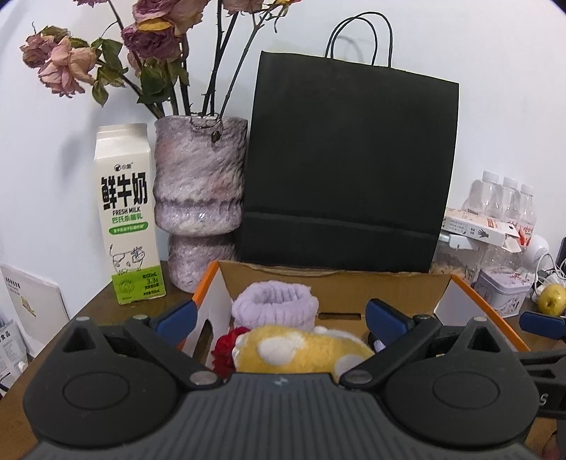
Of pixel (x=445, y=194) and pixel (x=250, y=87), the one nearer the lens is pixel (x=445, y=194).
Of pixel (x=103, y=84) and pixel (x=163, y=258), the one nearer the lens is pixel (x=103, y=84).
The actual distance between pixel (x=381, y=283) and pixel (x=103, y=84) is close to 42 cm.
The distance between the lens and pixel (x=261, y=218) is 31 cm.
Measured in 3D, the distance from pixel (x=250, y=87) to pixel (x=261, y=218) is 22 cm.
